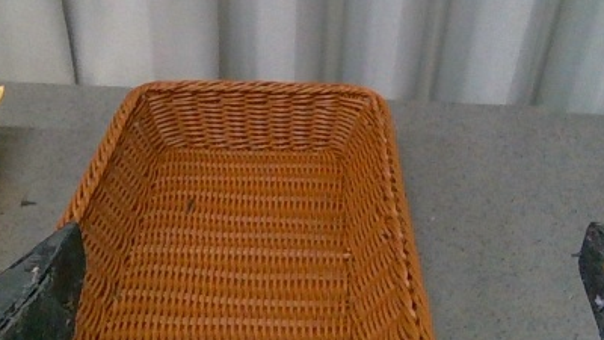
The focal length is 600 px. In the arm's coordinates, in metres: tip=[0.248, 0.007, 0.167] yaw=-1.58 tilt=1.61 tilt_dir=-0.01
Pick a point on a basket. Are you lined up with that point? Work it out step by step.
Basket: pixel (242, 262)
Where the gripper would land, going straight down: below the image
Gap right in the image ≈ -0.035 m
Gap up in the image ≈ 0.271 m
Image right, in the arm's axes = (cos(yaw), sin(yaw)) = (cos(-1.58), sin(-1.58)) = (-0.009, -1.000)
Image up, in the arm's axes = (-sin(yaw), cos(yaw)) = (1.000, -0.009)
Move = gap right · image right + gap up · image up = -0.035 · (-0.009, -1.000) + 0.271 · (1.000, -0.009) = (0.271, 0.033) m
New position = tip + move = (0.248, 0.007) + (0.271, 0.033) = (0.519, 0.040) m
Distance to move = √(0.271² + 0.033²) = 0.273 m
Lined up (within 0.02 m)? 0.273 ≥ 0.02, so no
